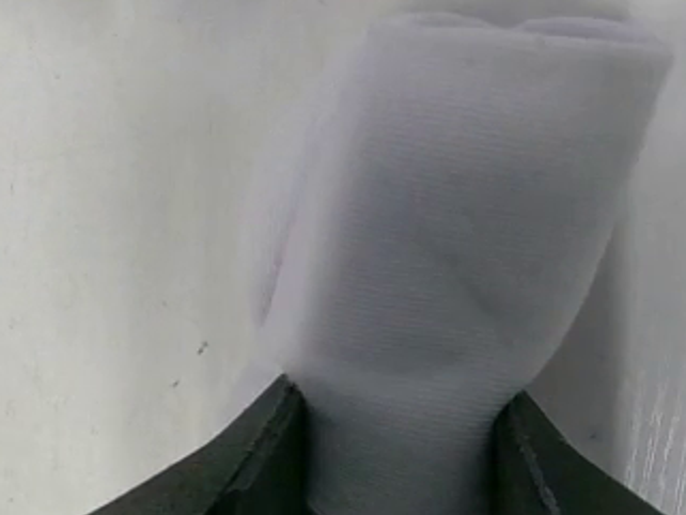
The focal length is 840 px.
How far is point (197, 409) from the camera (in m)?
0.174
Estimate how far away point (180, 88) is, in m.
0.169
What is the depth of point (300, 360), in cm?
12.9
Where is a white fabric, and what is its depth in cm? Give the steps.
Position in the image: (434, 223)
Endpoints: (309, 508), (513, 28)
Size in the image = sqrt((513 - 309)**2 + (508 - 28)**2) = 522 px
True size ~ 7.8 cm
Distance = focal length * true size / size in the image = 840 * 7.8 / 522 = 12.6 cm
